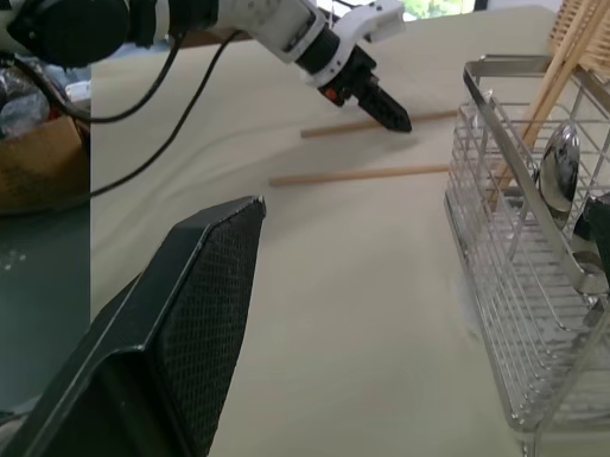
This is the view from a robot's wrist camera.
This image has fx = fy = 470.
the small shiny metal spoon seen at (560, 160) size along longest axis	4.2 cm.
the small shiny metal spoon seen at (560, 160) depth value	19.9 cm.
